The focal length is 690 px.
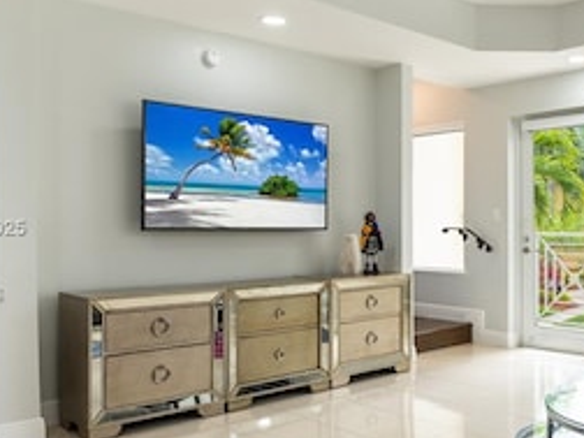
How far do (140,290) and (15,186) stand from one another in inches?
33.8

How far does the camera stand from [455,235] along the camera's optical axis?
662cm

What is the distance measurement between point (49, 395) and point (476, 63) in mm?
3731

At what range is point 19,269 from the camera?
4003 mm

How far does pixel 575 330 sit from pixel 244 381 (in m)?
3.00

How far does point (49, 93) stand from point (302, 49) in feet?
5.86

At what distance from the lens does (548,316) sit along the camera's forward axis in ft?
19.7

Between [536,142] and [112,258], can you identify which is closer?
[112,258]

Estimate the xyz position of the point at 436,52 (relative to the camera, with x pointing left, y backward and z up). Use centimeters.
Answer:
(-111, -513, 127)

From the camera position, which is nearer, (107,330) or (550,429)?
(550,429)

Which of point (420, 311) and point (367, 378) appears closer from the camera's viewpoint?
point (367, 378)

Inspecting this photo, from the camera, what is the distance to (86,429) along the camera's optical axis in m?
3.96

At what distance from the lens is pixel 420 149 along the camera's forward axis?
707 centimetres

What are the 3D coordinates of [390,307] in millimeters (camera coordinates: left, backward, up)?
(-751, -5123, -661)

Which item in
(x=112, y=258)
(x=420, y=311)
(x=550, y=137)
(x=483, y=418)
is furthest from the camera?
(x=420, y=311)

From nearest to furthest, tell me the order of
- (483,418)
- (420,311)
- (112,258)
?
(483,418) → (112,258) → (420,311)

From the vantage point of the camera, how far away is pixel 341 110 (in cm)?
561

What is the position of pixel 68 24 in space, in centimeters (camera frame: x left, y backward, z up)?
(123, -451, 114)

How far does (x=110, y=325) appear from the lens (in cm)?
401

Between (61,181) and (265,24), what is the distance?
158cm

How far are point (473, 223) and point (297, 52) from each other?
230 centimetres

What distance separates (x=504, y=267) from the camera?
6.01 meters

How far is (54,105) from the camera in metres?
4.46
